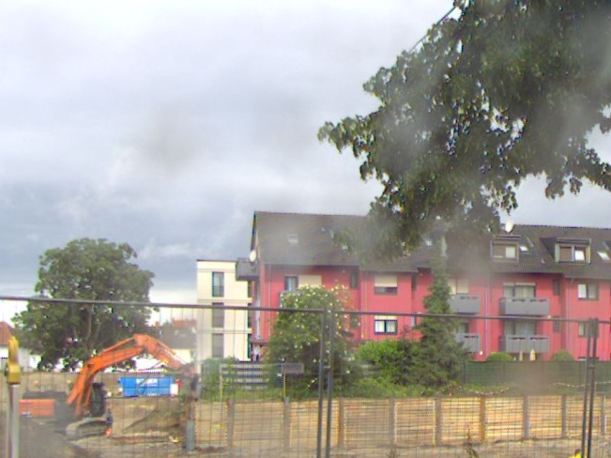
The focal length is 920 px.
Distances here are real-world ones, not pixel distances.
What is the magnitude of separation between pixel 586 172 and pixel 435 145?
2.41 meters

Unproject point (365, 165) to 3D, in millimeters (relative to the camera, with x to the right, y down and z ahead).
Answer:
(548, -535, 8320)

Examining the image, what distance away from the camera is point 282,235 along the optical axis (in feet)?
227

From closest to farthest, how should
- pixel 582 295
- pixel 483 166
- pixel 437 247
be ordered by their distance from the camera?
pixel 483 166 → pixel 437 247 → pixel 582 295

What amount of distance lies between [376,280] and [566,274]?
1513 centimetres

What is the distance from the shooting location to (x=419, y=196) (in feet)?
24.3

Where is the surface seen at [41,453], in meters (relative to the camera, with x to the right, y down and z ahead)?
(-8.25, 6.80, 29.41)

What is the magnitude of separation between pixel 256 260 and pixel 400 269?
1072 centimetres

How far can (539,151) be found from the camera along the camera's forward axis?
302 inches

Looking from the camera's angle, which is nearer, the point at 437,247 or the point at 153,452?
the point at 437,247

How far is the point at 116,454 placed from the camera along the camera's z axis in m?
37.6

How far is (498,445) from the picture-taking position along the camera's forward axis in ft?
142

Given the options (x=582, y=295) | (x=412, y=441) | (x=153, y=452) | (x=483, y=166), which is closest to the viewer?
(x=483, y=166)

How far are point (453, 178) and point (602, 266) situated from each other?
66953mm

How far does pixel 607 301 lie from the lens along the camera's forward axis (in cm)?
7120

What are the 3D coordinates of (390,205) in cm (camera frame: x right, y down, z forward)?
(79, -21, 847)

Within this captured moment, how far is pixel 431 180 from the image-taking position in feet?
23.6

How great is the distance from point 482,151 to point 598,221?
7400cm

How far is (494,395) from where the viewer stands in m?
51.4

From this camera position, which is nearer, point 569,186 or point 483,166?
point 483,166

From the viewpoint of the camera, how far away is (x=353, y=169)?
8.20 m

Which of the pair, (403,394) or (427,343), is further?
(427,343)

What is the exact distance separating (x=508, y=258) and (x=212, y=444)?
3433 cm
